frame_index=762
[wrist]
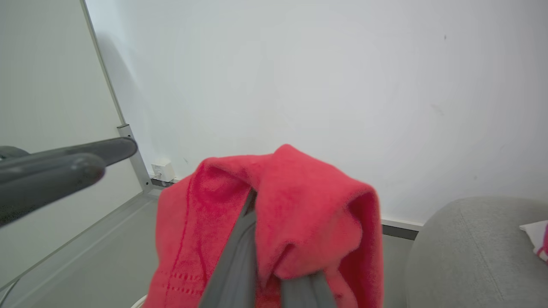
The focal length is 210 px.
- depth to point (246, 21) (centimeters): 57.7
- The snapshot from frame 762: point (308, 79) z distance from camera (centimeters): 58.7
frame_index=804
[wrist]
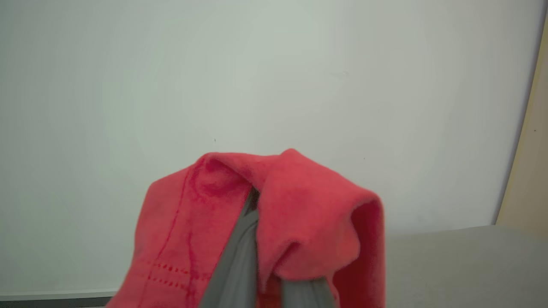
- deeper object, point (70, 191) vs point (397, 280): point (70, 191)
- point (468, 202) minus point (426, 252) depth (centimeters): 41.2
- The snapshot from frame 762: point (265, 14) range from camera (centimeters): 54.9
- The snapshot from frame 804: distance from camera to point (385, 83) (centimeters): 71.5
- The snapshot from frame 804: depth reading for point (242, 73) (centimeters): 63.2
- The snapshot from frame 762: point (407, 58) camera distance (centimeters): 47.7
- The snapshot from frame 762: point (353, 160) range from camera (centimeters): 64.5
